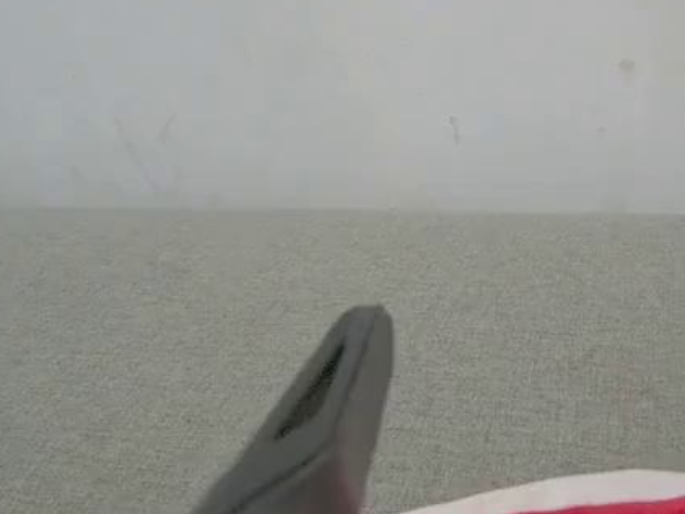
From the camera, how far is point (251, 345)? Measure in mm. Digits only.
348
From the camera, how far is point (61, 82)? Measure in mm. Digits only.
664
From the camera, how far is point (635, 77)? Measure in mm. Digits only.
499
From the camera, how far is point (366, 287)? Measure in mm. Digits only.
381
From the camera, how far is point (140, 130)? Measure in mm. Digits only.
664
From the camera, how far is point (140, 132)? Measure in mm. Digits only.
666
